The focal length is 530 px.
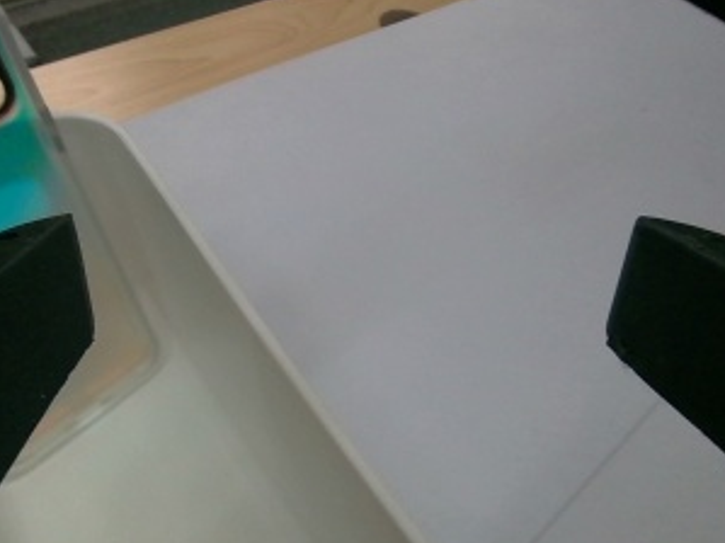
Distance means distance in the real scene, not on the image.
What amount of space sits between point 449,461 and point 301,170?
0.577 feet

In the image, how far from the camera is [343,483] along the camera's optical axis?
0.135 m

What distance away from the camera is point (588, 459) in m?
0.240

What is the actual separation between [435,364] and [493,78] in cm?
24.0

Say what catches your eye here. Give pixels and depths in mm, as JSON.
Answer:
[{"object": "white bench sheet", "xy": [432, 207], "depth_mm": 309}]

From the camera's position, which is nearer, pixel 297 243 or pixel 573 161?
pixel 297 243

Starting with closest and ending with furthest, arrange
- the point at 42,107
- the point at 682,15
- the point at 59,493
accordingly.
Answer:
1. the point at 42,107
2. the point at 59,493
3. the point at 682,15

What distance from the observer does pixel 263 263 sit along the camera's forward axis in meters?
0.263

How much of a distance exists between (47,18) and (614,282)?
144.1 centimetres

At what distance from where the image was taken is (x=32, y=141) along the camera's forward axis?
159 mm

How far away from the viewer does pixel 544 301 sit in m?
0.286

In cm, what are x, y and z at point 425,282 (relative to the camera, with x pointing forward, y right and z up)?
(27.7, 3.2, -0.6)

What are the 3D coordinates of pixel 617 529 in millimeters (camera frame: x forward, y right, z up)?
(224, 104, -107)

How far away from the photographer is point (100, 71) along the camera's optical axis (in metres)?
0.345

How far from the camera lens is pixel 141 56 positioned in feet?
1.182

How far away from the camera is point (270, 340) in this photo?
0.137 meters

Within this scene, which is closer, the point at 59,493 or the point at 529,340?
the point at 59,493

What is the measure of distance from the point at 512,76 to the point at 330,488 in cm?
34.7
